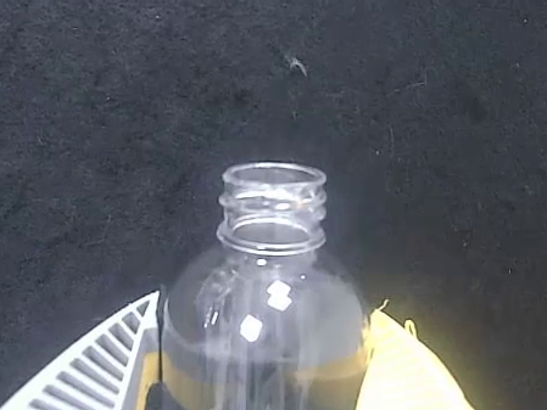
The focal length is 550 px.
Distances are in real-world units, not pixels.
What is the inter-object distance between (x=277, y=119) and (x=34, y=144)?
114 mm

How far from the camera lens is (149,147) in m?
0.252

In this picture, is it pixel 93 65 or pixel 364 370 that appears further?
pixel 93 65

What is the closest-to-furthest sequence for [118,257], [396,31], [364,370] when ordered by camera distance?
[364,370] → [118,257] → [396,31]

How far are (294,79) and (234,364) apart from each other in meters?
0.210

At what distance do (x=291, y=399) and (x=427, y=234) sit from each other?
182 mm

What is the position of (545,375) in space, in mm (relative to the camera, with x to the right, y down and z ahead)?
(122, 77, 256)

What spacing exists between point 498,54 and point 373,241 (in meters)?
0.155

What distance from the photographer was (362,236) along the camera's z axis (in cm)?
26.1

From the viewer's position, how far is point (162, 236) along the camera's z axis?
0.235 m

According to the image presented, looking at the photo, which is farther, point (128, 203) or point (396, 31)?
point (396, 31)

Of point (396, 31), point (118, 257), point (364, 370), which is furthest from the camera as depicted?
point (396, 31)

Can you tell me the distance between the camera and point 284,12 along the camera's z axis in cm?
30.9

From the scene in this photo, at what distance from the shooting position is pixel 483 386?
245 millimetres

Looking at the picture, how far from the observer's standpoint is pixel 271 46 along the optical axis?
296 mm

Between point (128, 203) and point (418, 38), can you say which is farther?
point (418, 38)

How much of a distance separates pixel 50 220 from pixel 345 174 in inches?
5.43

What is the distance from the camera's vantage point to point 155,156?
0.251 m

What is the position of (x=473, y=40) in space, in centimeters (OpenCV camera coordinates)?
(11.6, -9.6, 33.8)

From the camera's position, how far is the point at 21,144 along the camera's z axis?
236 mm

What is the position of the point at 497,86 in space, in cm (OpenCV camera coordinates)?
(12.6, -6.6, 32.7)

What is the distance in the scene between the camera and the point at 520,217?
29.0cm

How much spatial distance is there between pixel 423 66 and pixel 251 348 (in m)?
0.253
